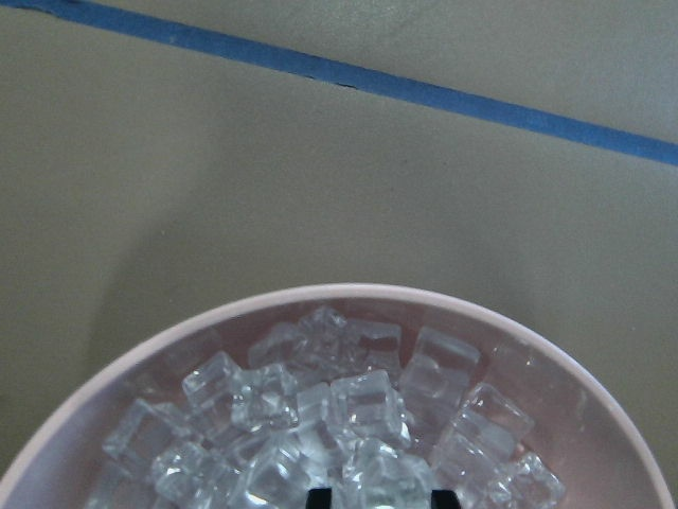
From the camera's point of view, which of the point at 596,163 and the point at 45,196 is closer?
the point at 45,196

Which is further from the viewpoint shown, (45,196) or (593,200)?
(593,200)

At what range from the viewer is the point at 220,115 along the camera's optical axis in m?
0.22

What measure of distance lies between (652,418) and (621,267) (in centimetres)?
7.8

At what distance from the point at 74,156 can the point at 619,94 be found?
0.824ft

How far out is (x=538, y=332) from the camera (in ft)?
0.77

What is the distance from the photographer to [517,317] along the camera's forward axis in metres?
0.23

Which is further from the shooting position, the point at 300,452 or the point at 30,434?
the point at 30,434

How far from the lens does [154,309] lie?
0.22 m

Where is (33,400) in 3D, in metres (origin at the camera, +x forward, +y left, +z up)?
(0.215, 0.135, -0.065)

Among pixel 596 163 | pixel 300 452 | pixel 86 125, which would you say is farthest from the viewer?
pixel 596 163

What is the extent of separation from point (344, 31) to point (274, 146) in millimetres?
61

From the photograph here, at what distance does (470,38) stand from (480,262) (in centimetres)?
10.3

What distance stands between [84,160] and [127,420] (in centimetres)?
11.4

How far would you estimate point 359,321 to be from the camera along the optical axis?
0.18m

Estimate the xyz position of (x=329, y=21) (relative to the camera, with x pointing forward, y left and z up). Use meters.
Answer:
(0.219, 0.005, 0.103)

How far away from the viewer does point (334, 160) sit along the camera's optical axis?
0.22 m

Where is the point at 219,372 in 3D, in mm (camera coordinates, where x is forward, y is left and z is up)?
(176, 43, -43)

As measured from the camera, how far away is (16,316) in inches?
8.39

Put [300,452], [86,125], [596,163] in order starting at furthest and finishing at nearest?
[596,163], [86,125], [300,452]

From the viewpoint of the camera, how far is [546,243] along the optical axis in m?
0.23

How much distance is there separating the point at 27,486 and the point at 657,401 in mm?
267

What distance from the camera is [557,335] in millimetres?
236
